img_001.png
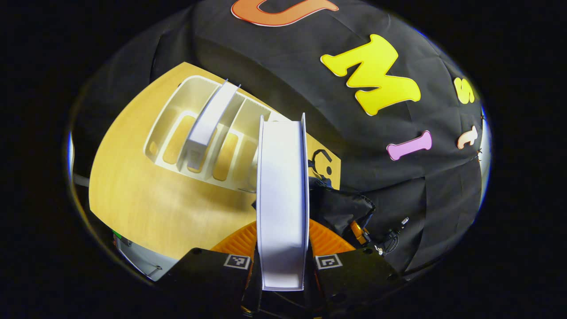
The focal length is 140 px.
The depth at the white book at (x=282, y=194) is 10.6 centimeters.
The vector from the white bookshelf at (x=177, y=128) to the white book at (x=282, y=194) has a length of 39.4 centimeters.
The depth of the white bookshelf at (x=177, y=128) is 31.2 centimeters.
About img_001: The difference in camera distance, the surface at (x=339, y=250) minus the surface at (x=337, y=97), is -36.5 centimeters.
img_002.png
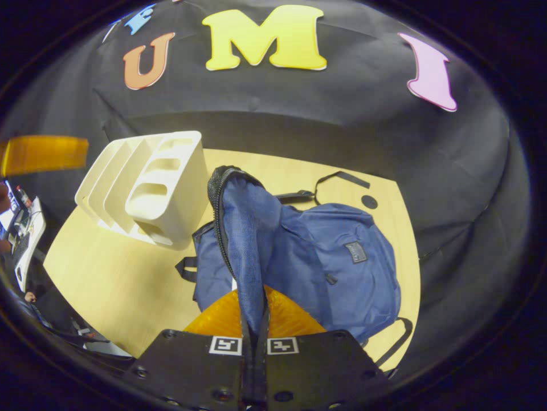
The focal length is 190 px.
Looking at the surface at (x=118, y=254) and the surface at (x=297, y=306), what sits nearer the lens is the surface at (x=297, y=306).
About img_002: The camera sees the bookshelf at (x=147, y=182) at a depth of 32.4 centimeters.
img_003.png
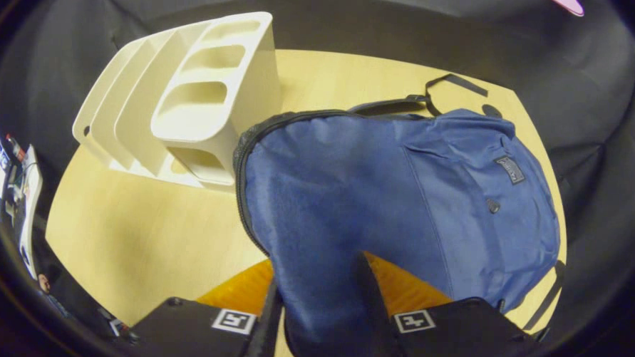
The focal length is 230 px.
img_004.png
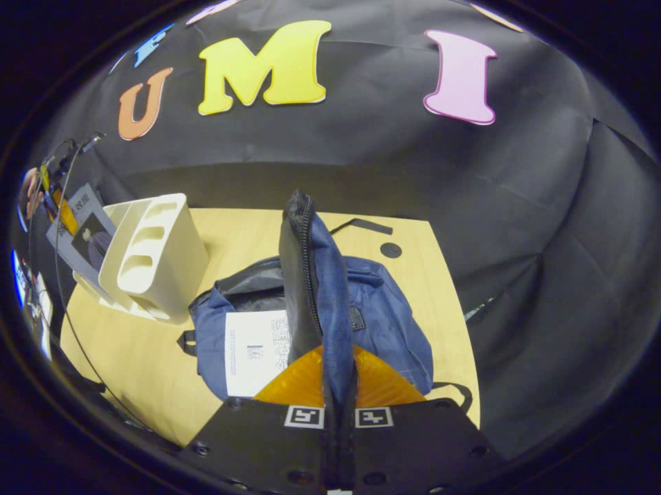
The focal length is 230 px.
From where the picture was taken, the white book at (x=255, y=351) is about 30.8 centimeters away.
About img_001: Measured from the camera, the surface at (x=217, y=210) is 36.4 centimeters away.
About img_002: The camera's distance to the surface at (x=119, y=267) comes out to 33.8 centimeters.
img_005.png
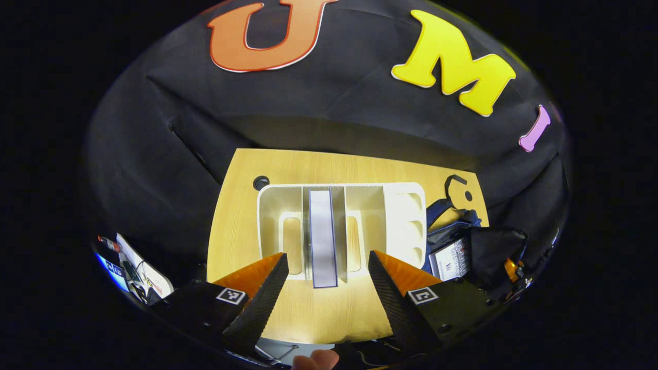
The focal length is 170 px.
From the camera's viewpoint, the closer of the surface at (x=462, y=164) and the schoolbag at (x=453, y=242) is the schoolbag at (x=453, y=242).
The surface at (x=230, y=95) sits 30.2 centimeters from the camera.
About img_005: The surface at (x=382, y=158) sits 56.2 centimeters from the camera.
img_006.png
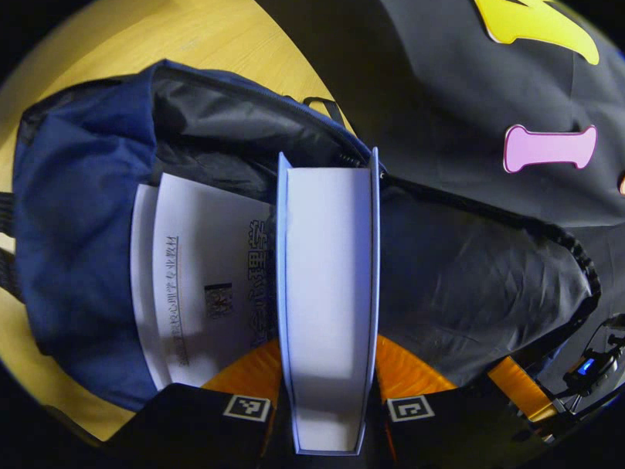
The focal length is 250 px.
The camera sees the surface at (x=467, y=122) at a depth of 35.9 centimeters.
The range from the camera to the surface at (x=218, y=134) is 14.0 centimeters.
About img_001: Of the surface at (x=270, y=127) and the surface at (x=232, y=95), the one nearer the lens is the surface at (x=270, y=127).
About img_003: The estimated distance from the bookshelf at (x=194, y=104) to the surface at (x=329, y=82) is 31.4 centimeters.
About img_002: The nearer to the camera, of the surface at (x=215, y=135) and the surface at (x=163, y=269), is the surface at (x=163, y=269).
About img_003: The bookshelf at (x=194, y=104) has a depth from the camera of 24.6 centimeters.
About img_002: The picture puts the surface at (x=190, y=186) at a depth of 37.0 centimeters.
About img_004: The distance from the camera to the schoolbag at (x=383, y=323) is 34.9 centimeters.
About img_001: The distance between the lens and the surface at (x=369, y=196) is 78.8 centimeters.
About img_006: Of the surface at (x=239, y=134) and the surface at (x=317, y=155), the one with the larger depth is the surface at (x=317, y=155).
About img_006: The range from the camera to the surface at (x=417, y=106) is 37.3 centimeters.
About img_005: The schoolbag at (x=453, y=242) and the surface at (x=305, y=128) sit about 61.0 centimeters from each other.
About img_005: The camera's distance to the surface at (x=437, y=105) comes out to 30.6 centimeters.
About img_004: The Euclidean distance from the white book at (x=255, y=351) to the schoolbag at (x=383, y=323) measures 21.5 centimeters.
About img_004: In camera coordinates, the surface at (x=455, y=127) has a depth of 41.1 centimeters.
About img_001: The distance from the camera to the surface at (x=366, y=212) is 38.2 centimeters.
